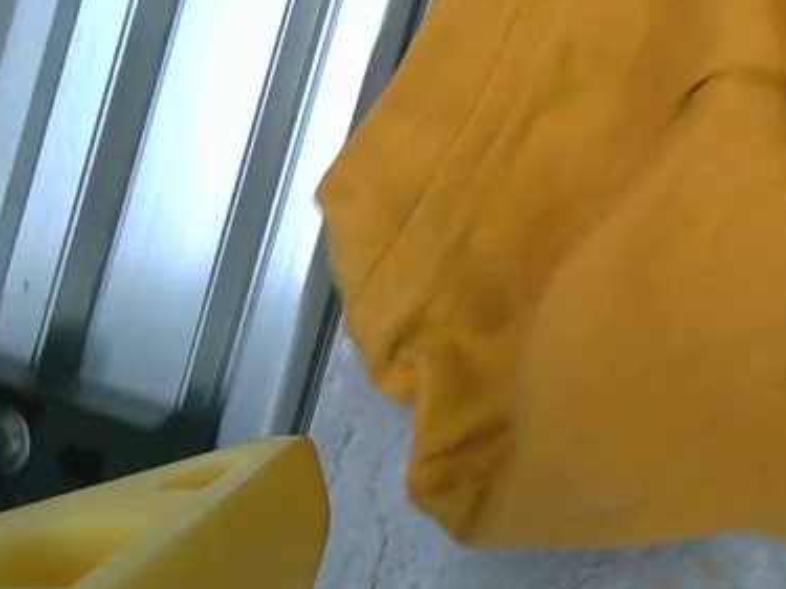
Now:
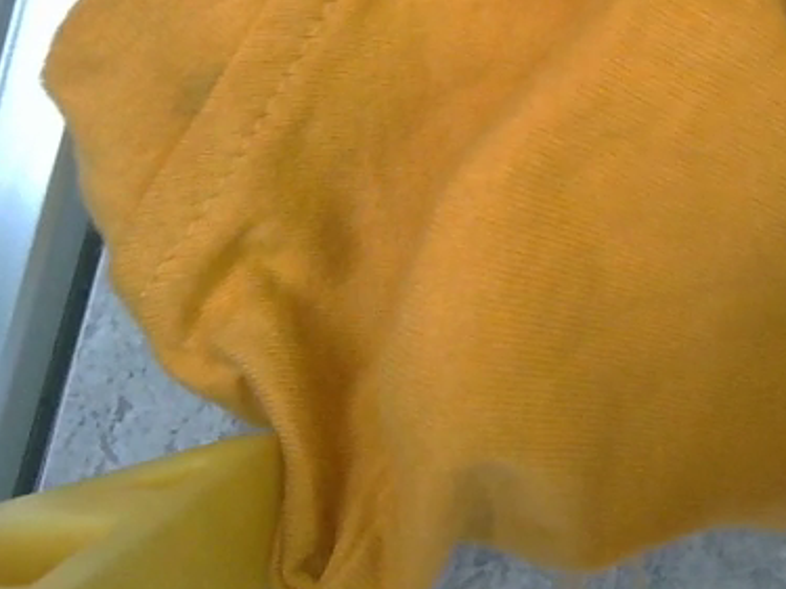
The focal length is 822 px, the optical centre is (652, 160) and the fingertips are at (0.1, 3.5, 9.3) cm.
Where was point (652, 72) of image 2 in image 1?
[700, 194]
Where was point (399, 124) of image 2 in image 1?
[534, 229]
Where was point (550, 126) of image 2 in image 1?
[630, 229]
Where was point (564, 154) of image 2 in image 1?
[639, 248]
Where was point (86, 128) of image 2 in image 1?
[339, 231]
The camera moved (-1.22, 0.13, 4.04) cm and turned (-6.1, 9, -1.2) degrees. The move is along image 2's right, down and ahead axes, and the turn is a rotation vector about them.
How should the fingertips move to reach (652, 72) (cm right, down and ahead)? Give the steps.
Same point in image 1: (700, 194)
Lens distortion: small
Corrected for the turn = (700, 194) rotated by (6.1, -9, 1.2) degrees = (571, 106)
Parallax in x = 571 − 652 = -81 px
Pixels from centre = 571 − 652 = -81 px
Depth = (focal length × move right − pixels from centre × move ahead) ÷ parallax = (822 × (-1.22) − (-81) × 4.04) ÷ (-81) = (-1002.84 − (-327.24)) ÷ (-81) = -675.6 ÷ (-81) = 8.3 cm
Right of the camera = (x − centre x) × depth ÷ focal length = (652 − 652) × 8.3 ÷ 822 = 0.0 cm
Down from the camera = (y − centre y) × depth ÷ focal length = (72 − 160) × 8.3 ÷ 822 = -0.9 cm
Offset = (right, down, depth) − fingertips = (0.0, -0.9, 8.3) − (0.1, 3.5, 9.3) = (-0.1, -4.4, -1.0) cm
Between the fingers? no
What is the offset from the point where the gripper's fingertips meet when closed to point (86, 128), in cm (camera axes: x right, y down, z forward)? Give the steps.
Same point in image 1: (339, 231)
Lens distortion: small
Corrected for the turn = (339, 231) rotated by (6.1, -9, 1.2) degrees = (181, 137)
Parallax in x = 181 − 86 = 95 px
Pixels from centre = 181 − 652 = -471 px
Depth = (focal length × move right − pixels from centre × move ahead) ÷ parallax = (822 × (-1.22) − (-471) × 4.04) ÷ 95 = (-1002.84 − (-1902.84)) ÷ 95 = 900 ÷ 95 = 9.5 cm
Right of the camera = (x − centre x) × depth ÷ focal length = (86 − 652) × 9.5 ÷ 822 = -6.5 cm
Down from the camera = (y − centre y) × depth ÷ focal length = (128 − 160) × 9.5 ÷ 822 = -0.4 cm
Offset = (right, down, depth) − fingertips = (-6.5, -0.4, 9.5) − (0.1, 3.5, 9.3) = (-6.6, -3.9, 0.2) cm
Between the fingers? no
